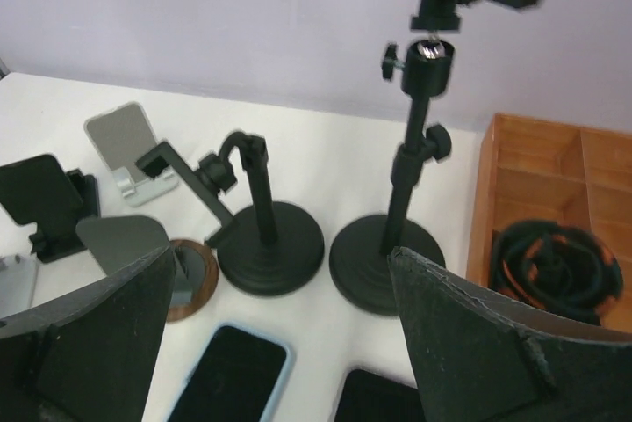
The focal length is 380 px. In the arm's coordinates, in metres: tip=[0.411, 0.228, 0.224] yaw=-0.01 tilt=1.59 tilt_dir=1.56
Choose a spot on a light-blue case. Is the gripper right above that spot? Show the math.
Light-blue case: at (286, 368)
Going straight down, the gripper lands at: (300, 397)
Gap right in the picture: about -0.011 m
Gap up in the picture: about 0.020 m
Picture right, in the arm's axes = (cos(yaw), sin(yaw)) = (cos(-0.01), sin(-0.01)) = (1.000, -0.010)
Picture up, in the arm's axes = (-sin(yaw), cos(yaw)) = (0.010, 1.000)
Move = gap right * picture right + gap up * picture up = -0.011 * (1.000, -0.010) + 0.020 * (0.010, 1.000) = (-0.011, 0.020) m
Goal = tip + move = (0.411, 0.228) + (-0.011, 0.020) = (0.400, 0.248) m
Length of the move = sqrt((-0.011)^2 + 0.020^2) = 0.023 m
Lined up (within 0.02 m)? 0.023 >= 0.02, so no
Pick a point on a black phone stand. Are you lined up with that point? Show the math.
Black phone stand: at (46, 197)
Going straight down, the gripper lands at: (300, 397)
Gap right in the picture: about -0.253 m
Gap up in the picture: about 0.174 m
Picture right, in the arm's axes = (cos(yaw), sin(yaw)) = (cos(-0.01), sin(-0.01)) = (1.000, -0.010)
Picture up, in the arm's axes = (-sin(yaw), cos(yaw)) = (0.010, 1.000)
Move = gap right * picture right + gap up * picture up = -0.253 * (1.000, -0.010) + 0.174 * (0.010, 1.000) = (-0.251, 0.177) m
Goal = tip + move = (0.411, 0.228) + (-0.251, 0.177) = (0.160, 0.405) m
Length of the move = sqrt((-0.251)^2 + 0.177^2) = 0.307 m
Lined up (within 0.02 m)? 0.307 >= 0.02, so no
